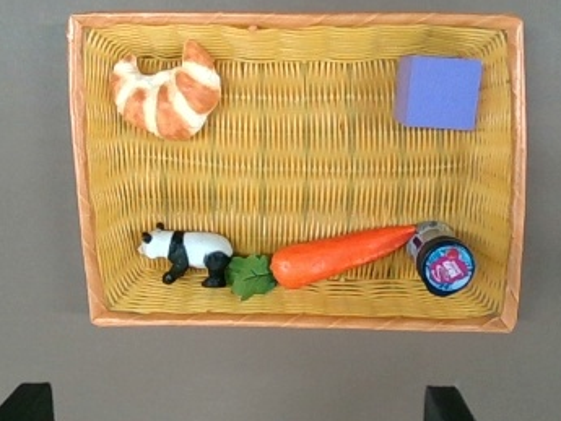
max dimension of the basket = 39.8 centimeters
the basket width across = 27.9 centimeters
